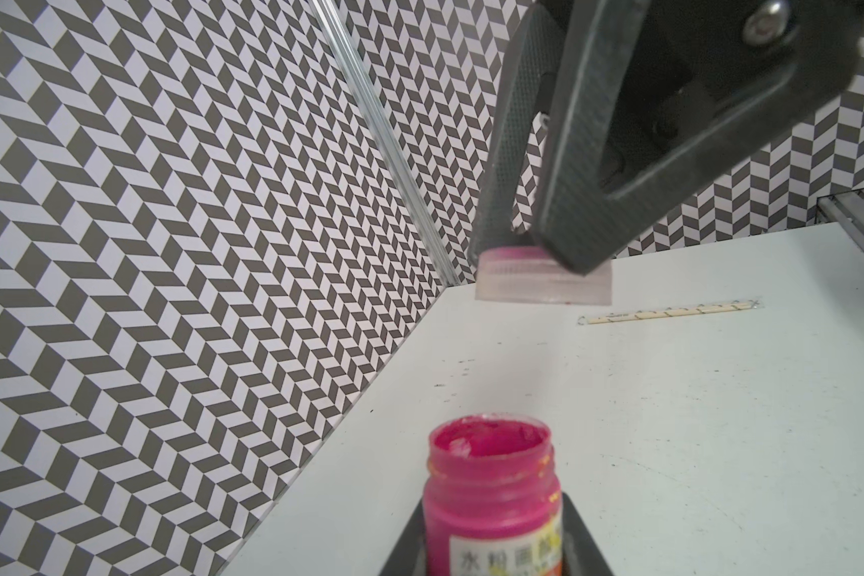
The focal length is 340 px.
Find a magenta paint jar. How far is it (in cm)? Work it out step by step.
Position in the image: (473, 525)
Edge pixels: (422, 502), (561, 502)
Size in the image = 561 - 422 = 139 px
True size ~ 3.1 cm
Depth = focal length * true size / size in the image = 340 * 3.1 / 139 = 7.6 cm
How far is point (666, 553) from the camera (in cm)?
25.2
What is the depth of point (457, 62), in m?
0.583
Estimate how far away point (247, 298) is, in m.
0.467
